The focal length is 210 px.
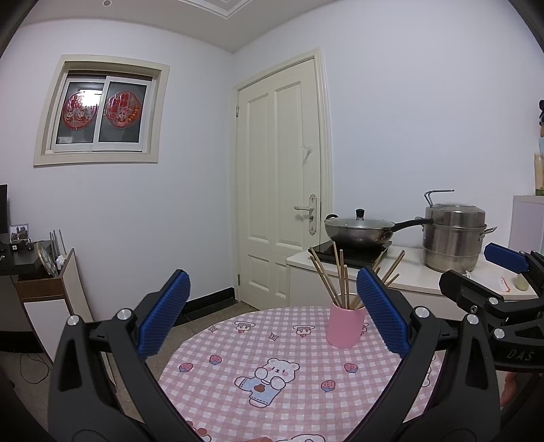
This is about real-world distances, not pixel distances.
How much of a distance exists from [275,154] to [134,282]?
4.735 feet

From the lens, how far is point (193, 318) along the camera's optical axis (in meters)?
1.529

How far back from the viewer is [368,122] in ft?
3.349

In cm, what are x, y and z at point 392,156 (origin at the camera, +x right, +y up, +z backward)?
(61.9, 28.2, -95.5)

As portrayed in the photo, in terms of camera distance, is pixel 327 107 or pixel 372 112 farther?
pixel 327 107

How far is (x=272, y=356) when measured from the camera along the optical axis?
36.5cm

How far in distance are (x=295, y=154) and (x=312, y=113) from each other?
0.302 meters

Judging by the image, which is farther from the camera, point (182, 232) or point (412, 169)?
point (182, 232)

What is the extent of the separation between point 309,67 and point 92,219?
1.837 m

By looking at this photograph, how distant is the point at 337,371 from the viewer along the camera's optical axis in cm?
30.5

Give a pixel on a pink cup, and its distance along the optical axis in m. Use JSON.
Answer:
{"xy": [345, 325], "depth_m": 0.371}

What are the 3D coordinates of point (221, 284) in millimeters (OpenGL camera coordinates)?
(-495, -699, -1851)

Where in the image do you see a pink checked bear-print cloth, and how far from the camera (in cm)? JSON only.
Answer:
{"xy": [272, 371], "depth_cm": 32.1}

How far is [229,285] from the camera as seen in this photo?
6.290ft

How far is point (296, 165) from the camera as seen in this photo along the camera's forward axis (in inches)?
54.18

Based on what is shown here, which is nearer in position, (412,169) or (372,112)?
(412,169)

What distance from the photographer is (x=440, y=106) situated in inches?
28.55

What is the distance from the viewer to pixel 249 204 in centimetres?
171.7

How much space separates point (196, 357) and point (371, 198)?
105.8 centimetres
